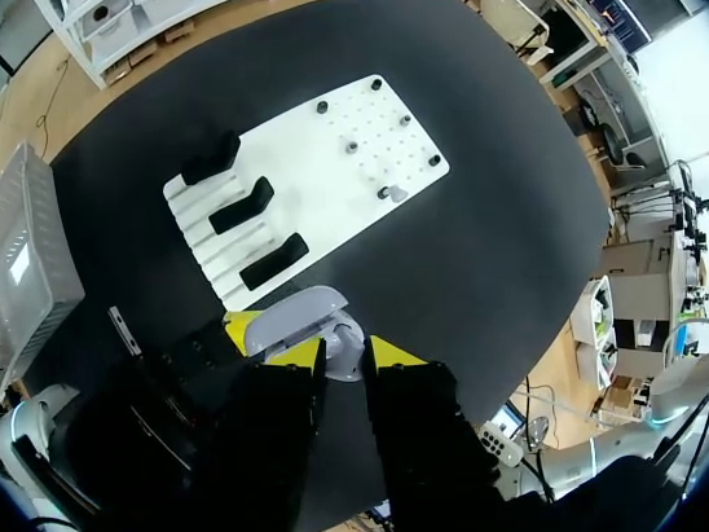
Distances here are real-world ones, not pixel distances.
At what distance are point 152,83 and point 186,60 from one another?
0.058 meters

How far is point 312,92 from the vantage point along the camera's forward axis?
0.895 feet

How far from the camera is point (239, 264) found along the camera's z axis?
249mm

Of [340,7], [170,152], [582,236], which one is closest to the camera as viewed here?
[170,152]

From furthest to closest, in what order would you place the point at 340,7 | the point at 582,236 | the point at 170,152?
the point at 582,236, the point at 340,7, the point at 170,152

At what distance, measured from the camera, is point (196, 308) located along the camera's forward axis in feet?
0.797

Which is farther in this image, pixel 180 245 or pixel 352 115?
pixel 352 115

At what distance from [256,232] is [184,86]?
0.224 meters

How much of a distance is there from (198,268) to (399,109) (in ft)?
0.958

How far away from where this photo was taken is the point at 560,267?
0.357 metres

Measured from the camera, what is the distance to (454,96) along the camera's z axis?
31.8cm

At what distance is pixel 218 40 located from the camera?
0.246 metres

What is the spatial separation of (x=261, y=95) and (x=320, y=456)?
43.0cm

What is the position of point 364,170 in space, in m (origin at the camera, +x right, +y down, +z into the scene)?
(0.010, -0.102, 0.280)

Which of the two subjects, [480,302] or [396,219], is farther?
[480,302]

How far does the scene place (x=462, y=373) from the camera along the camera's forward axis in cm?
30.9

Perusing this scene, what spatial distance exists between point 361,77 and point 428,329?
1.052ft

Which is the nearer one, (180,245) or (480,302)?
(180,245)

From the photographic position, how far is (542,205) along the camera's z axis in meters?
0.350

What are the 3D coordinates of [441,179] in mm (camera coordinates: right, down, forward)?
(106, -103, 307)

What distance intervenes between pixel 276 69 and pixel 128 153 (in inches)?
8.34

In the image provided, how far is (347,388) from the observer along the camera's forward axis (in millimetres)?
277

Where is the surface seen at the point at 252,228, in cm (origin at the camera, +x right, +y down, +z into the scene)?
(-9.9, -3.5, 25.3)
